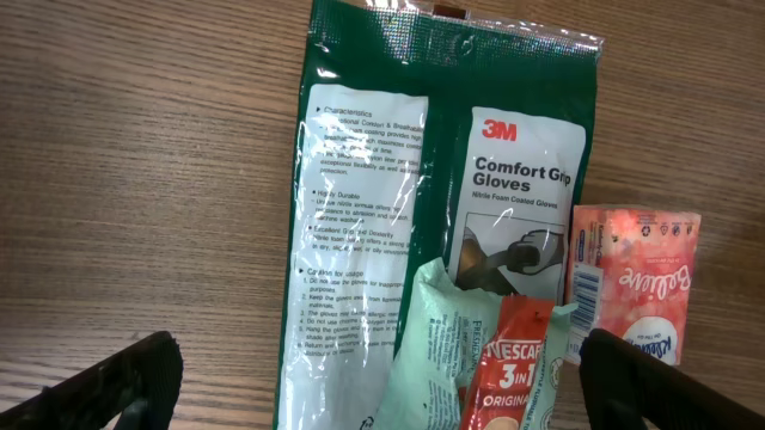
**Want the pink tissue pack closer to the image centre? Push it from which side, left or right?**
right

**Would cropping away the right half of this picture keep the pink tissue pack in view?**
no

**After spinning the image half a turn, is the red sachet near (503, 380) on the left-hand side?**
yes

